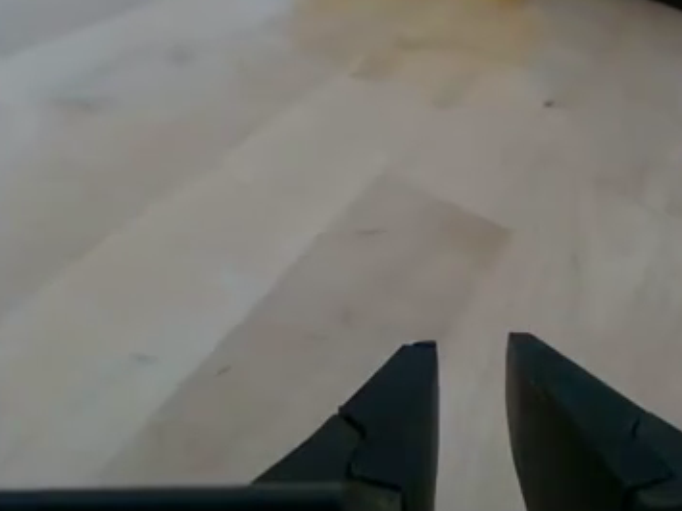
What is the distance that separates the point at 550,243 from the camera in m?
0.195

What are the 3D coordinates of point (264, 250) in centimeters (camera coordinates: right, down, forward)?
(-2.1, -0.1, 18.0)

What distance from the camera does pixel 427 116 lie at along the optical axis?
0.242m

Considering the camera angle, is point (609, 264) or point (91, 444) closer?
point (91, 444)

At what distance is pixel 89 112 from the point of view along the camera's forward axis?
0.715ft

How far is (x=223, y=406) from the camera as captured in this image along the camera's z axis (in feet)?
0.469

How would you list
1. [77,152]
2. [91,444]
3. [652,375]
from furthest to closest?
[77,152] → [652,375] → [91,444]

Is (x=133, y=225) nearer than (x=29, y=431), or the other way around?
(x=29, y=431)

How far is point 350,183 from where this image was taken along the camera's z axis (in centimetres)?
20.6

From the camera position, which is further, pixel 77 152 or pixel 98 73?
pixel 98 73

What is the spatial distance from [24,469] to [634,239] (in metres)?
0.183

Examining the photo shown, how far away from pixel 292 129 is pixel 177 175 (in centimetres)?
4.6

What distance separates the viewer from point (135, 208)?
7.35 inches

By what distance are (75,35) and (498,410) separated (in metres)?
0.215

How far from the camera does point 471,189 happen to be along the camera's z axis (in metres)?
0.211

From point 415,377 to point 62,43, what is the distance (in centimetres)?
22.3

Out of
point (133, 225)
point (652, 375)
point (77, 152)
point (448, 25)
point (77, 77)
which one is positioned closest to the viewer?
point (652, 375)

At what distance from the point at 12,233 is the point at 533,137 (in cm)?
18.1

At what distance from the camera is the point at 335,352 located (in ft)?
0.513

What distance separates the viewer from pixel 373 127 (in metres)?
0.232

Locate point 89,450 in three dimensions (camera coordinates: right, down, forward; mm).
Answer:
(-51, 40, 133)

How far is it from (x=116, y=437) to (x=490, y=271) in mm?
108

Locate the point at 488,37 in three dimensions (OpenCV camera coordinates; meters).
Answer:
(0.075, -0.110, 0.305)
